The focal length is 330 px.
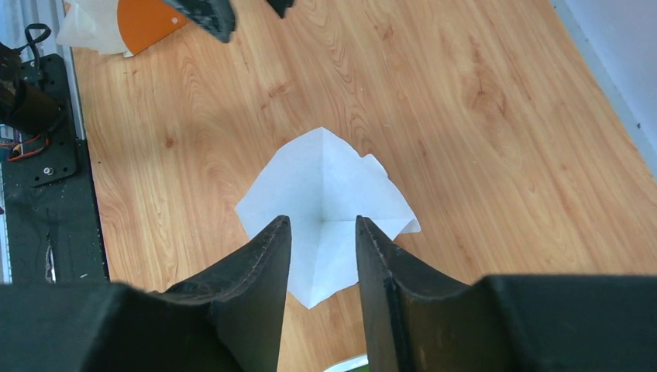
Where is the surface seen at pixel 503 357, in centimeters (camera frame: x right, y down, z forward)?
(1.7, 1.7, 3.1)

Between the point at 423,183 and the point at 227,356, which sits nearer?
the point at 227,356

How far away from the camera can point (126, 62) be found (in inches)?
19.69

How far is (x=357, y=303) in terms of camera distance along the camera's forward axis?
405 millimetres

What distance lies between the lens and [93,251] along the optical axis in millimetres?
434

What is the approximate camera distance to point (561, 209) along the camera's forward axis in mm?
417

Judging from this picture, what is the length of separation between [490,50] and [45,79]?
0.65 m

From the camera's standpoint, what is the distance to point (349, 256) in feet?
0.70

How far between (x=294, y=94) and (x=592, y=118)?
0.41m

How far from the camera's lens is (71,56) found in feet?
1.67

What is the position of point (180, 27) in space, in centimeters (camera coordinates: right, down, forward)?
(-22.4, -24.1, 50.9)

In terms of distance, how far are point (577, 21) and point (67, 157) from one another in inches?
29.91

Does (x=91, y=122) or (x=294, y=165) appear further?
(x=91, y=122)

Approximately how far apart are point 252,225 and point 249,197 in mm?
19

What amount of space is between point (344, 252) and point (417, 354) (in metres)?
0.16

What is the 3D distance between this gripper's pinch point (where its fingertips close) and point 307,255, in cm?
7.2

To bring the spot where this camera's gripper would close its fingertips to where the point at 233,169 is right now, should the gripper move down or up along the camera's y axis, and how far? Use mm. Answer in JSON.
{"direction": "up", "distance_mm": 38}

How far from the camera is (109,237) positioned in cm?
44.0

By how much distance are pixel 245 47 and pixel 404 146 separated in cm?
27.7

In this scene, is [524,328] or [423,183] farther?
[423,183]

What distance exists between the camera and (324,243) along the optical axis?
0.22 m

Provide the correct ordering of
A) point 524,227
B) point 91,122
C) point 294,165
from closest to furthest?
point 294,165 < point 524,227 < point 91,122

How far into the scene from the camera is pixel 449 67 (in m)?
0.47

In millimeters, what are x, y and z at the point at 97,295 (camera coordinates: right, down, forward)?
(-23, 11, 33)

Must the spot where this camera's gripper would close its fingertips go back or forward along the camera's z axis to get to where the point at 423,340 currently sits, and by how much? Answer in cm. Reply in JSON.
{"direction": "back", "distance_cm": 9.5}

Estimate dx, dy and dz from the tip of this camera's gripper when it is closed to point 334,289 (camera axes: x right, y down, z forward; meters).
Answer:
(0.011, 0.046, 0.054)

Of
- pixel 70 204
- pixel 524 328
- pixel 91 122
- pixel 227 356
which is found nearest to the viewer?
pixel 524 328
